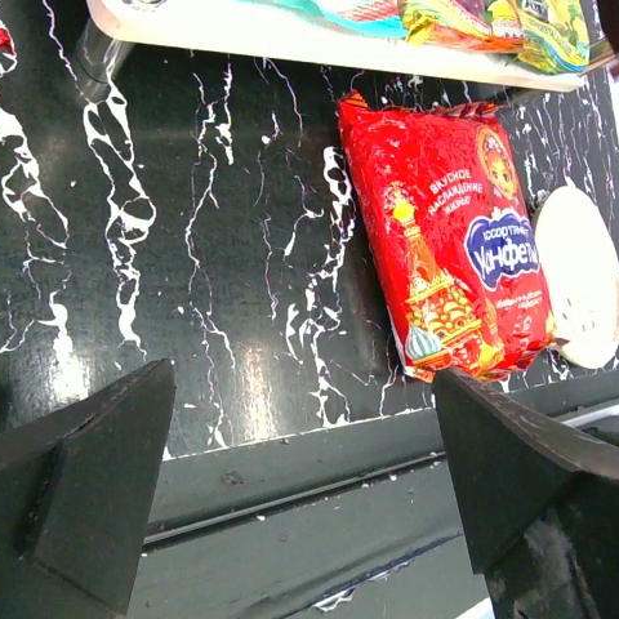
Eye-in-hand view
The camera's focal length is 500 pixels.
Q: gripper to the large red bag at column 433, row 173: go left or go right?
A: right
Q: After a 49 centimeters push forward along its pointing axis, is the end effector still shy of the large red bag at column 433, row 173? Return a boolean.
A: False
